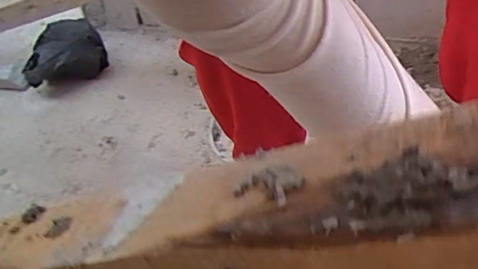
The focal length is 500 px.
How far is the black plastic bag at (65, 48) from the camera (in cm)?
126.4
